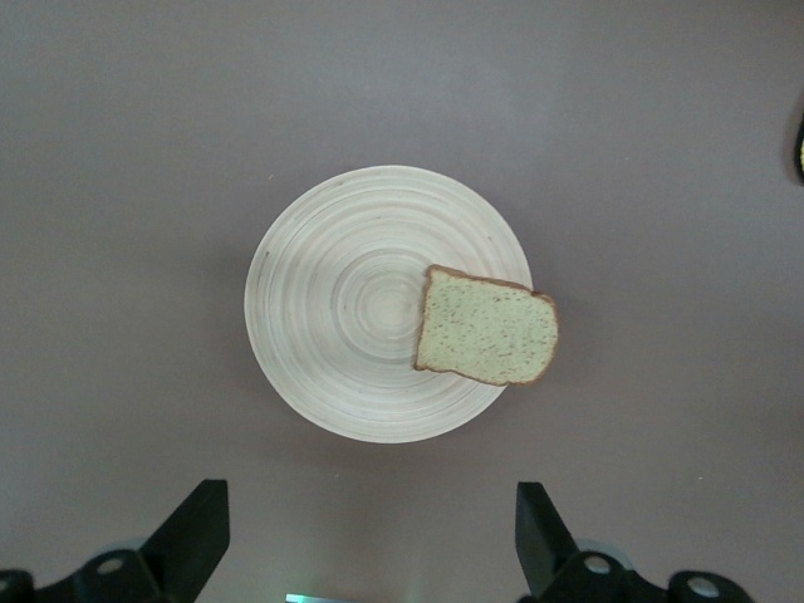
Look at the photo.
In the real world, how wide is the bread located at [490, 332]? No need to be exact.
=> Around 14cm
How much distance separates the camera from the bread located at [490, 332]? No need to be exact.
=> Around 50cm
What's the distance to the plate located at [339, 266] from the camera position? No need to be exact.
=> Around 52cm
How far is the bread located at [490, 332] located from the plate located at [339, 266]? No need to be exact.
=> Around 17cm
